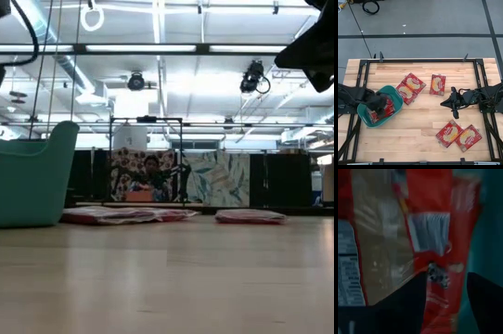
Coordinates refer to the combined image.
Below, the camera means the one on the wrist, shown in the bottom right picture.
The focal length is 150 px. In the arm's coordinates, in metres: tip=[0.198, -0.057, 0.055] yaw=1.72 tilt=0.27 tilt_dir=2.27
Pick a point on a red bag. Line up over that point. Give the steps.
Red bag: at (424, 228)
Going straight down, the gripper lands at: (440, 268)
Error right in the image ≈ -0.014 m
Error up in the image ≈ 0.035 m
Image right, in the arm's axes = (cos(yaw), sin(yaw)) = (cos(1.72), sin(1.72)) = (-0.149, 0.989)
Image up, in the arm's axes = (-sin(yaw), cos(yaw)) = (-0.989, -0.149)
Move = error right × image right + error up × image up = -0.014 × (-0.149, 0.989) + 0.035 × (-0.989, -0.149) = (-0.033, -0.019) m
Target = tip + move = (0.198, -0.057) + (-0.033, -0.019) = (0.165, -0.076) m
Length of the move = √((-0.033)² + (-0.019)²) = 0.038 m
Already lined up (within 0.02 m)? 0.038 ≥ 0.02, so no
